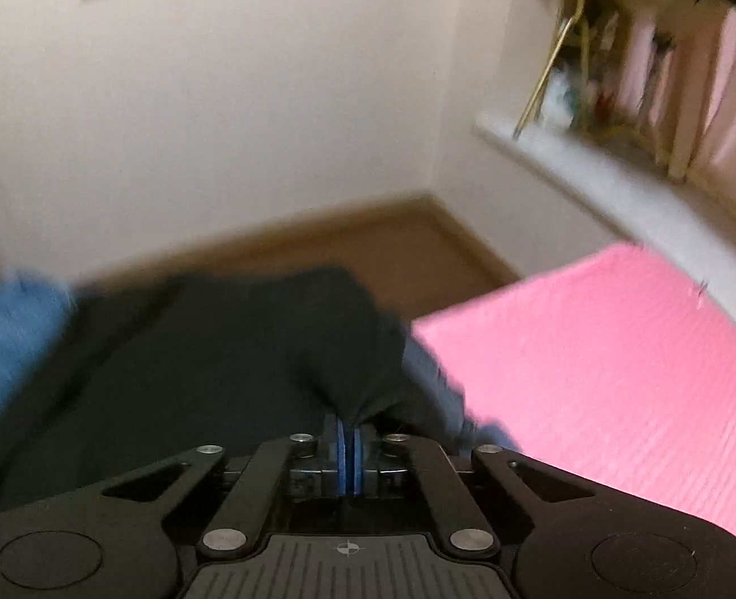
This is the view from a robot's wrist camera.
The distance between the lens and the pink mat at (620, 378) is 0.442 metres.
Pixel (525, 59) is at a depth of 1.167 metres.
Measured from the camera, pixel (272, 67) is 1.161 metres away.
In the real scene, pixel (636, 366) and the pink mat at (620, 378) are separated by 0.038 metres, point to point.
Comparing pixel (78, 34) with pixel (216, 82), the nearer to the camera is pixel (78, 34).
